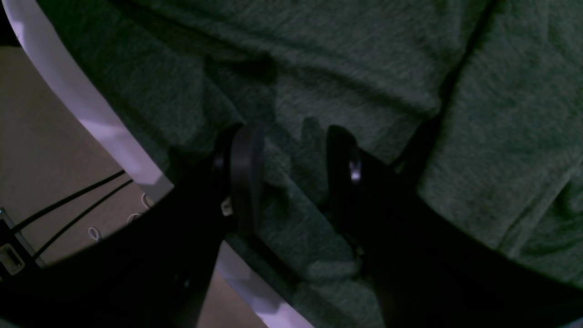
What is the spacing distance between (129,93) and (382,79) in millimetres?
129

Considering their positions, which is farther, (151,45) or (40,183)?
(40,183)

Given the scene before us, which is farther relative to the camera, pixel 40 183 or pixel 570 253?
pixel 40 183

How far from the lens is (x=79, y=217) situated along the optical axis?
1.10 meters

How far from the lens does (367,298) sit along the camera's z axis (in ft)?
0.48

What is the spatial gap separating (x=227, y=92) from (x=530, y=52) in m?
0.14

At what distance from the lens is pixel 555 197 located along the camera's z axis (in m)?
0.12

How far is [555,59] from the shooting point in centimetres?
10.2

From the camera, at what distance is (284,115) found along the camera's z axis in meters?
0.13

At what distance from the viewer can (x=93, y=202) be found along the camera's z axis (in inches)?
41.69

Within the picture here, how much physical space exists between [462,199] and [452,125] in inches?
1.33

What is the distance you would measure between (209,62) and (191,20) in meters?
0.02

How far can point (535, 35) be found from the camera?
101mm

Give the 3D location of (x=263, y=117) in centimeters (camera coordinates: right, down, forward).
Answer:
(-1.5, -2.4, 13.1)

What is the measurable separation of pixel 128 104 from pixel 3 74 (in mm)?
1336

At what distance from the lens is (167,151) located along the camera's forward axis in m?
0.14

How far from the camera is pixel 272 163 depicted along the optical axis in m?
0.13

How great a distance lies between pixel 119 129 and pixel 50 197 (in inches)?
53.31

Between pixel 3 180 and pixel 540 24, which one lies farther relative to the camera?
pixel 3 180

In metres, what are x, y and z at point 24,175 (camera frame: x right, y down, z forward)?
(-1.168, 0.050, 1.071)

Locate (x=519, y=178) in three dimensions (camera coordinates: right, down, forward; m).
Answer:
(0.100, 0.006, 0.109)
